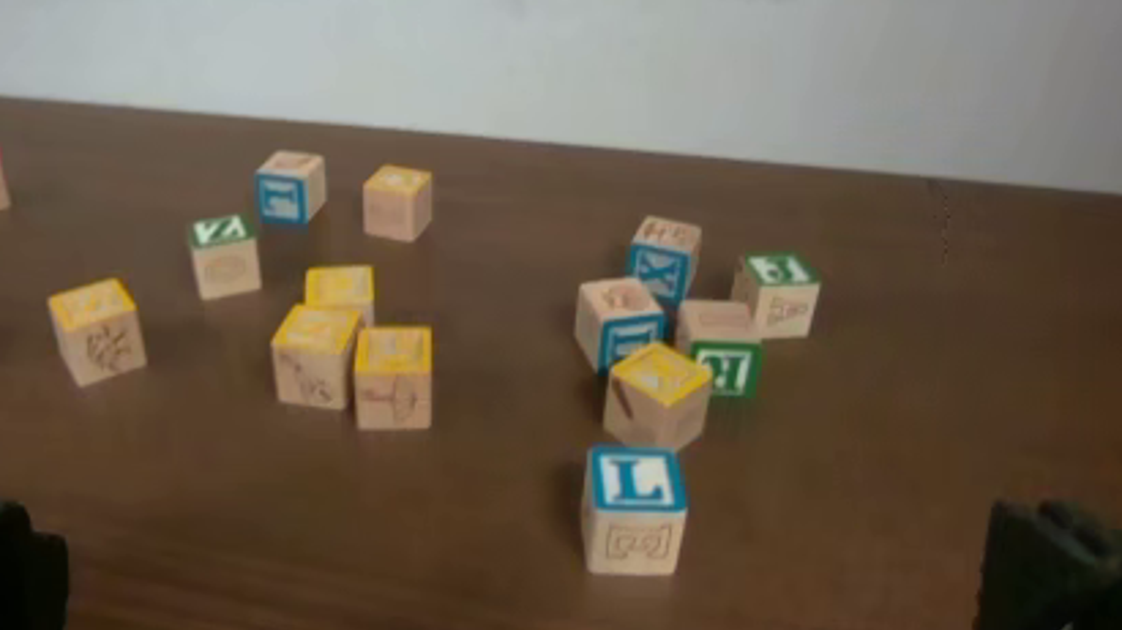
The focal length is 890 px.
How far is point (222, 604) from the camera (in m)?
0.291
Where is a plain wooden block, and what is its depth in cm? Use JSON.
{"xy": [315, 334], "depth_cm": 37.2}
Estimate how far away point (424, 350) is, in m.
0.365
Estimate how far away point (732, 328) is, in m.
0.383
